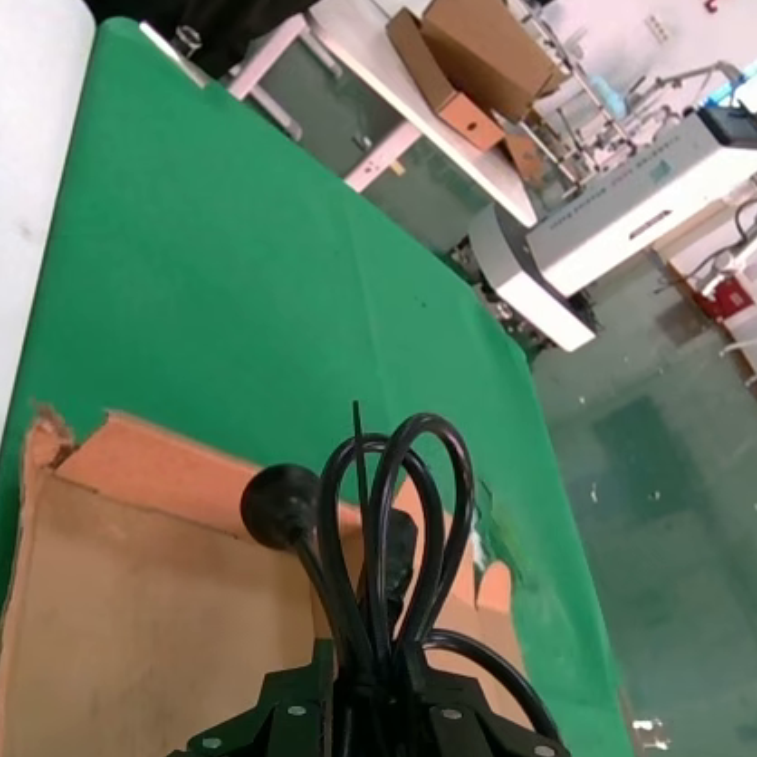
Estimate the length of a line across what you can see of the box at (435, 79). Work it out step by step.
Physical size ≈ 28.0 cm
Edge pixels: (391, 22), (489, 148)
Size in pixels = sqrt((489 - 391)^2 + (148 - 22)^2) = 160 px
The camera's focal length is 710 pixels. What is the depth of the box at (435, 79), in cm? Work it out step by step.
Distance = focal length * physical size / size in pixels = 710 * 28.0 / 160 = 124.2 cm
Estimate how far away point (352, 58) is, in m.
1.08
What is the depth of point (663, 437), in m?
4.37
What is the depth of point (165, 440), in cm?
32.3
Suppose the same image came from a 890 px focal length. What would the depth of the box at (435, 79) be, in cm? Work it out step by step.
Distance = focal length * physical size / size in pixels = 890 * 28.0 / 160 = 155.8 cm
